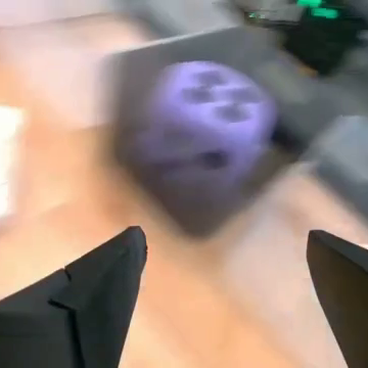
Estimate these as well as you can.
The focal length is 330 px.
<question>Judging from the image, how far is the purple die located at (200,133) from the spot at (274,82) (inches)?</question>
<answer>6.7 inches</answer>
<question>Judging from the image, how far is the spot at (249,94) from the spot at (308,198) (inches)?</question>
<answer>5.7 inches</answer>
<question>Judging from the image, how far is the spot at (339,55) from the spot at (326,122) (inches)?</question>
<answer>98.6 inches</answer>
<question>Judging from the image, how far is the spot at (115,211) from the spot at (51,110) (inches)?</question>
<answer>4.3 inches</answer>
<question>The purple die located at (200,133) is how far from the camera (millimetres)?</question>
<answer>221 millimetres</answer>
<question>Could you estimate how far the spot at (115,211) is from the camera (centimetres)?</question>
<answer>25.4 centimetres</answer>
